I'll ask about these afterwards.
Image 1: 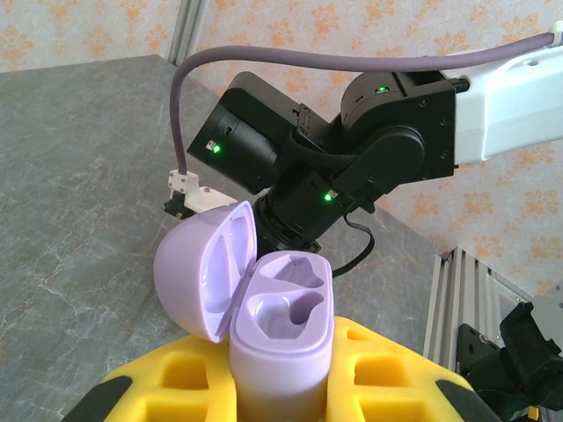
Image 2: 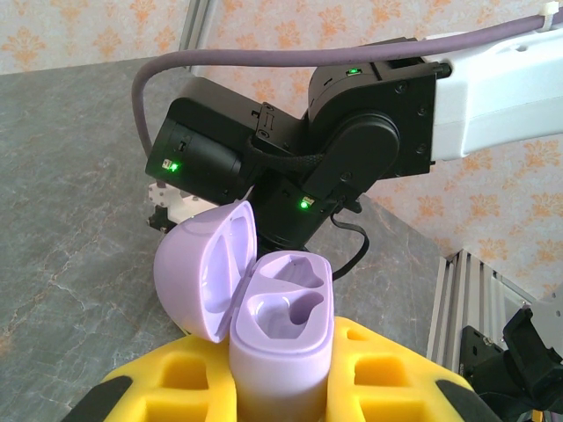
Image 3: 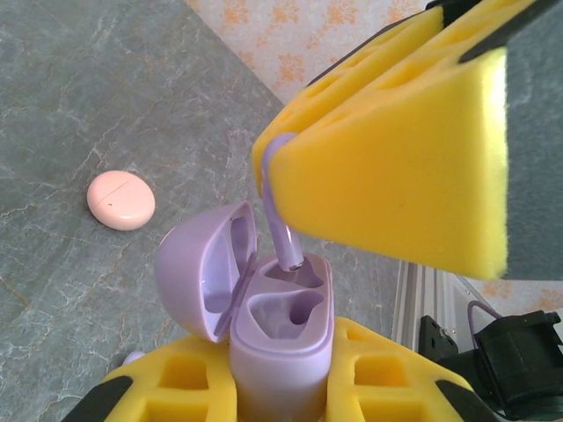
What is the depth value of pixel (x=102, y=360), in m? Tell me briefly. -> Along the camera's viewing axis, pixel (x=102, y=360) is 0.209m out.
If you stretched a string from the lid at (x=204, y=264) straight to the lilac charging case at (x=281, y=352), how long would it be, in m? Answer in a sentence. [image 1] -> The lilac charging case at (x=281, y=352) lies at a distance from the lid at (x=204, y=264) of about 0.021m.
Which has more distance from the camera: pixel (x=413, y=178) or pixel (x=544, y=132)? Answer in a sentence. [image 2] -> Between pixel (x=544, y=132) and pixel (x=413, y=178), the object deeper in the scene is pixel (x=413, y=178).
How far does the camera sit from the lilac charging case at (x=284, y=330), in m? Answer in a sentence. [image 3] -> The distance between the lens and the lilac charging case at (x=284, y=330) is 0.072m.
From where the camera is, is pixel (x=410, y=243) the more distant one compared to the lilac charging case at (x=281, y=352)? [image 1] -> yes
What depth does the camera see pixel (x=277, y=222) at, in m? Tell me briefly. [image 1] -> Along the camera's viewing axis, pixel (x=277, y=222) is 0.268m out.
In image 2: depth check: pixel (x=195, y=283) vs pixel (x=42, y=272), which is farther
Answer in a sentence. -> As for pixel (x=195, y=283) and pixel (x=42, y=272), the farther away is pixel (x=42, y=272).
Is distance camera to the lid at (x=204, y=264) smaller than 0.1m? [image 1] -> yes
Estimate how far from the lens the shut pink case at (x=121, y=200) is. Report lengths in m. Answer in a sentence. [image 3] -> From where the picture was taken, the shut pink case at (x=121, y=200) is about 0.255m away.
